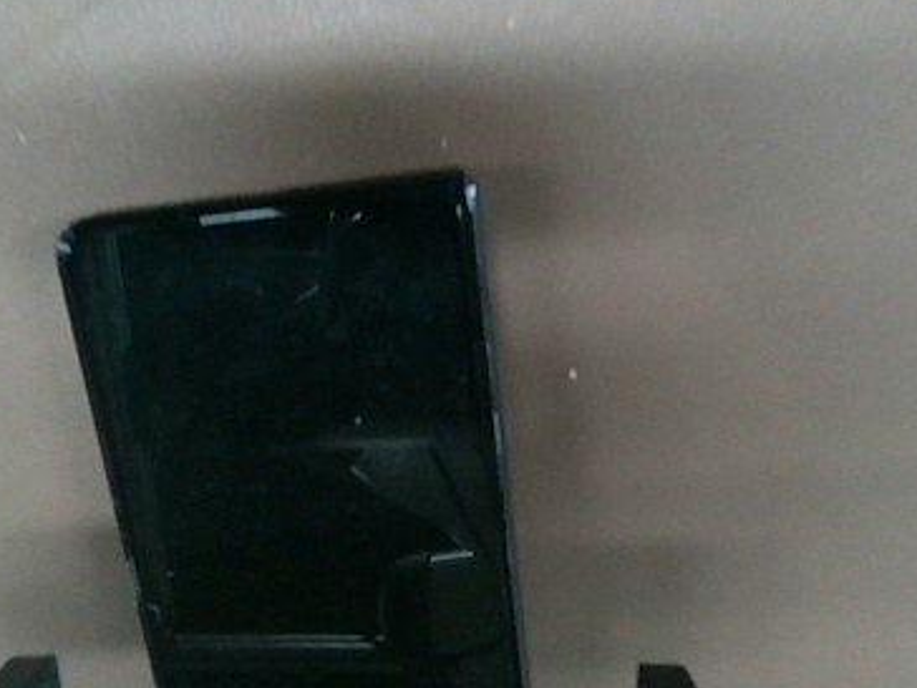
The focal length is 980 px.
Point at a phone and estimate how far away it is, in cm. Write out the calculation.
Location: (290, 351)
Endpoints: (137, 588), (512, 549)
Size in the image = √((512 - 137)² + (588 - 549)²) = 377 px
Actual size ≈ 6.7 cm
Depth = focal length · actual size / size in the image = 980 · 6.7 / 377 = 17.4 cm
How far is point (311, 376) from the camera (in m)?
0.161
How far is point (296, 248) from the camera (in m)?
0.155
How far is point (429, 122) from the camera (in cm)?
16.3
